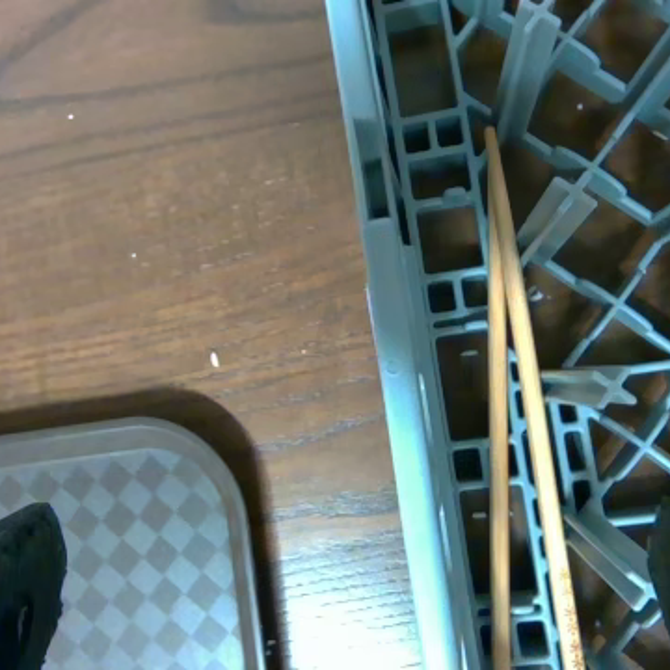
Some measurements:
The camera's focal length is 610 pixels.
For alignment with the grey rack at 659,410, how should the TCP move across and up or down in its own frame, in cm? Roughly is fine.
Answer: Right by 12 cm and down by 5 cm.
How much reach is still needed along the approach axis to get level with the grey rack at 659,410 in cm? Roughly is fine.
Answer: 12 cm.
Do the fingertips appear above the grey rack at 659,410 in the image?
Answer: No.
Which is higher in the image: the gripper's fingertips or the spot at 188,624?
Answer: The gripper's fingertips.
